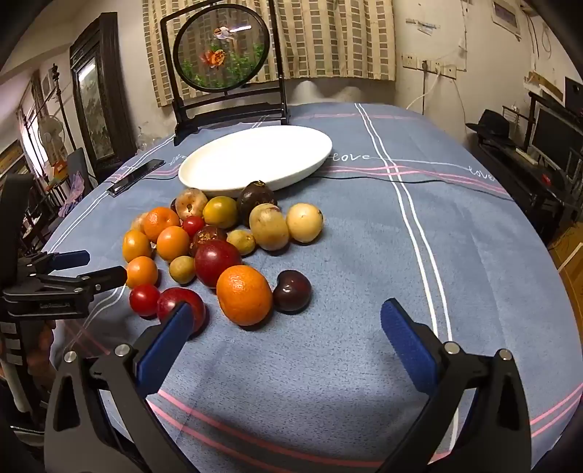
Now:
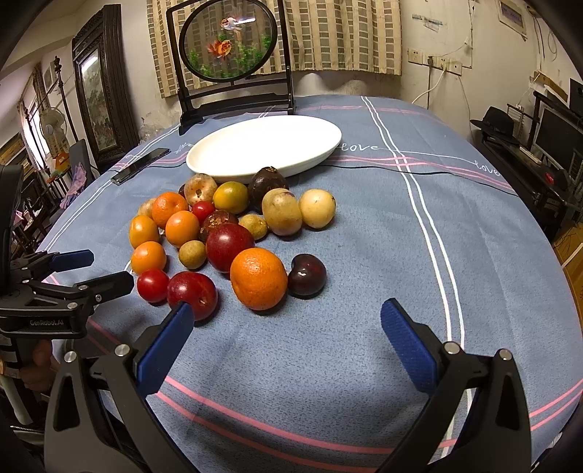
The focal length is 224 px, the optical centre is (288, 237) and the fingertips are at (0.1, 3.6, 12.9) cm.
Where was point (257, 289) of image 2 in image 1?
[241, 307]
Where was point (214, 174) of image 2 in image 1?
[204, 188]
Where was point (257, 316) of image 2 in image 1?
[243, 331]
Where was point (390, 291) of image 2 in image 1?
[376, 306]
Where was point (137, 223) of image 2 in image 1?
[130, 238]
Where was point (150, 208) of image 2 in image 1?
[142, 223]
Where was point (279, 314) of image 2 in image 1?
[264, 329]
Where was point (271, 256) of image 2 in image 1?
[254, 273]
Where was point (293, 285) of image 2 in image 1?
[278, 301]
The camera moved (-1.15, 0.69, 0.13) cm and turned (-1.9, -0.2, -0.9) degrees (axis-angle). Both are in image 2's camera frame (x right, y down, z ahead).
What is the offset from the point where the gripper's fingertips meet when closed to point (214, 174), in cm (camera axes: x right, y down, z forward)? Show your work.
Match in image 1: (204, 188)
Lens distortion: small
Corrected for the turn = (204, 188) rotated by (1.9, 0.2, 0.9) degrees = (205, 179)
Disparity in x = 205 - 214 = -9 px, too small to triangulate
Depth ≈ 26.0 cm
Right of the camera ≈ -9.2 cm
Down from the camera ≈ -7.8 cm
Offset = (right, down, depth) - fingertips = (-9.2, -7.8, 26.0) - (0.1, 3.6, 12.9) = (-9.3, -11.4, 13.1) cm
Is that point where the fingertips would close? no
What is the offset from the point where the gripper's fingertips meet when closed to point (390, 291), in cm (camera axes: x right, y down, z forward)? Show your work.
Match in image 1: (376, 306)
Lens distortion: too large to triangulate
Depth ≈ 15.7 cm
Right of the camera ≈ 7.9 cm
Down from the camera ≈ 4.2 cm
Offset = (right, down, depth) - fingertips = (7.9, 4.2, 15.7) - (0.1, 3.6, 12.9) = (7.8, 0.6, 2.8) cm
Is that point where the fingertips would close? no
